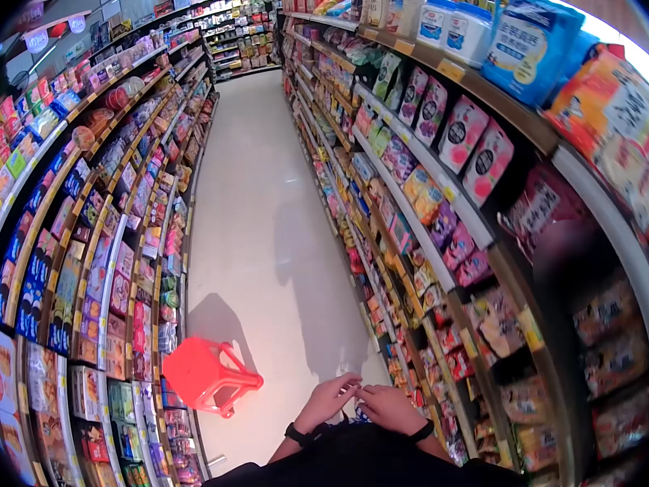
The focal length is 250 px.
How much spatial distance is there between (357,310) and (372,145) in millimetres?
1059

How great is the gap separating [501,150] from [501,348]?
48.9 centimetres

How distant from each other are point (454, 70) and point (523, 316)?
1.791 feet

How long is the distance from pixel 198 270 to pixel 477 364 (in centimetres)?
207.9

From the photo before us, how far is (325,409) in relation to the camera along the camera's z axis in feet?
1.358

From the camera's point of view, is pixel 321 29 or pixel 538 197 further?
pixel 321 29

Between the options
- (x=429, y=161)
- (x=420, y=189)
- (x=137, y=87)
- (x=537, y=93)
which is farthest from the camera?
(x=137, y=87)

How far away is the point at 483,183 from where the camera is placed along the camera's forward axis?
1.556 feet

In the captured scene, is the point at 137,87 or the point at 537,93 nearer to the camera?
the point at 537,93

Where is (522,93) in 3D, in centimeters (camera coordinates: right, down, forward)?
(34.7, -26.6, 27.7)

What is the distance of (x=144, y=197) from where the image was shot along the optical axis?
1.410 metres

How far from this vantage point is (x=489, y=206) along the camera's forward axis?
48.9cm

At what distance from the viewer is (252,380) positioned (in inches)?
53.77

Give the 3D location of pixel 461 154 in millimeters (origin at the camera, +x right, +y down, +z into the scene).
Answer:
(346, -227, 539)

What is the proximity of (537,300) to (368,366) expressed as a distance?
1.204m

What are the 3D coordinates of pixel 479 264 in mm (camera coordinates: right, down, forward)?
(403, 53, 564)

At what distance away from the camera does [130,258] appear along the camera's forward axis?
112.9 centimetres

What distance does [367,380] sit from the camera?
1.335 metres

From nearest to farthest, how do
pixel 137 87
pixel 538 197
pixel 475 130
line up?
1. pixel 538 197
2. pixel 475 130
3. pixel 137 87

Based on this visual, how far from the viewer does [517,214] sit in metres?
0.449

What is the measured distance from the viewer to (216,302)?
1761mm

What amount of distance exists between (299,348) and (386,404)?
1.211 metres
